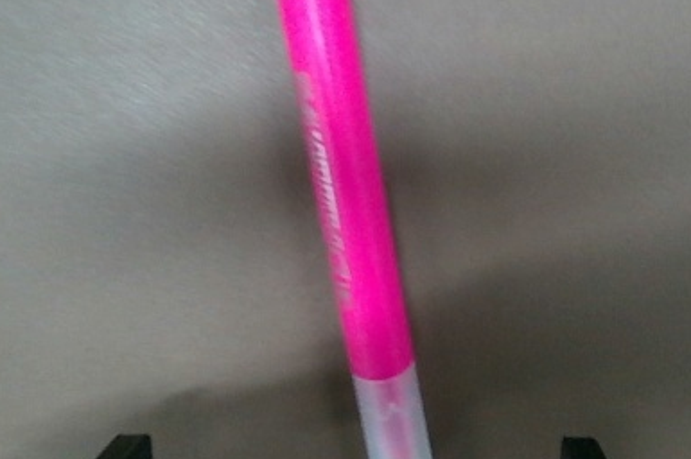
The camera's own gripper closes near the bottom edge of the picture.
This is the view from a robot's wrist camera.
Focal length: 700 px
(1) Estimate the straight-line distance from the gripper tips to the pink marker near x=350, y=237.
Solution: Approx. 2 inches.
